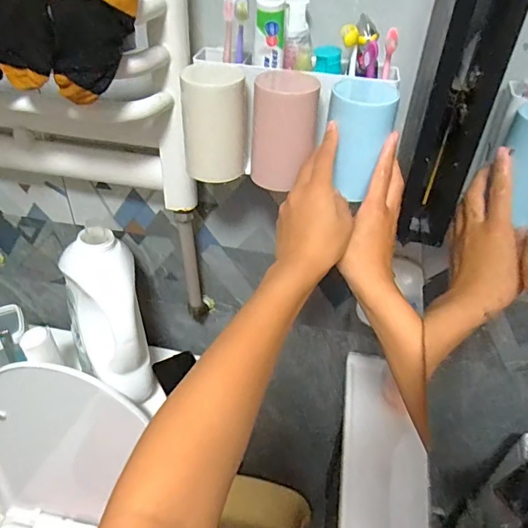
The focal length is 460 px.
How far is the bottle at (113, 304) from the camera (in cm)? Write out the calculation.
Opposite edges: (100, 226), (131, 400)
Real size ~ 26.3 cm
Size in the image = sqrt((131 - 100)**2 + (400 - 226)**2) = 177 px
Depth = focal length * real size / size in the image = 460 * 26.3 / 177 = 68.4 cm
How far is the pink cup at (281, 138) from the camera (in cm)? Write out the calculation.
Opposite edges: (288, 70), (278, 192)
Real size ~ 13.3 cm
Size in the image = sqrt((288 - 278)**2 + (192 - 70)**2) = 122 px
Depth = focal length * real size / size in the image = 460 * 13.3 / 122 = 50.1 cm
